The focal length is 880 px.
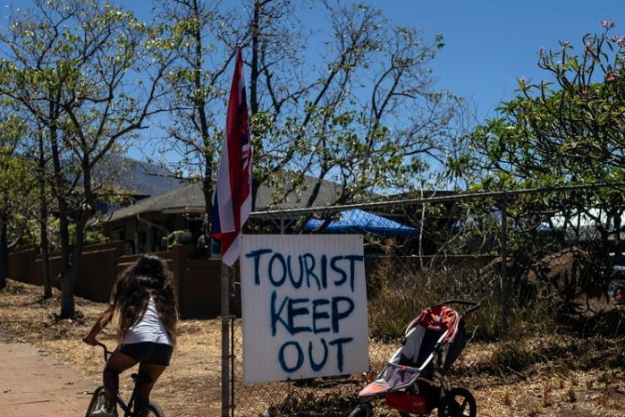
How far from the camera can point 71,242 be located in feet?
96.1

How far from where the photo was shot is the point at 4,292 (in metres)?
26.7

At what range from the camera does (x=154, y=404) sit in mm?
6205

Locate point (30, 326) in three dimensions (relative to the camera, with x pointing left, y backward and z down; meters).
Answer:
(5.11, -16.17, 2.14)

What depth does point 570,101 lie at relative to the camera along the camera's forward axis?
29.2ft

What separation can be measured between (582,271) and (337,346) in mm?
3148

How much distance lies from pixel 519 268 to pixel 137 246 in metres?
24.9

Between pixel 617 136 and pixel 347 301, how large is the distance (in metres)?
3.07

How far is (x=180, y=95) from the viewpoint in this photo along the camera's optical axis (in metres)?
15.9

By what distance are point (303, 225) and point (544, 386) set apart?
7146mm

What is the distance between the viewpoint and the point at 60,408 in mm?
8506

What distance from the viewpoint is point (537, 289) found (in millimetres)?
9318

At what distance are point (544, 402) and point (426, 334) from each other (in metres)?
1.11

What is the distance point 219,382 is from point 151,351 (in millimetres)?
3471

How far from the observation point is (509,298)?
9.25 m

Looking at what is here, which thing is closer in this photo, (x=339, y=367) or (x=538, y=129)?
(x=339, y=367)

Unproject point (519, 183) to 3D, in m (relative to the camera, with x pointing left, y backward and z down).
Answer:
(-2.63, -11.13, -0.31)

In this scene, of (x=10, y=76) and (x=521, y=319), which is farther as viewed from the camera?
(x=10, y=76)

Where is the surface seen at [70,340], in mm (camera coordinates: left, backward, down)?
(3782, -13884, 2061)

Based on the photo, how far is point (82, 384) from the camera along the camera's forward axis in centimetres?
986

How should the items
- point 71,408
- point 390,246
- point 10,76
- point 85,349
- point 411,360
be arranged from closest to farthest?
1. point 411,360
2. point 71,408
3. point 390,246
4. point 85,349
5. point 10,76

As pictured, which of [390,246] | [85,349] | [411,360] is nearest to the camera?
[411,360]

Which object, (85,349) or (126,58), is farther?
(126,58)
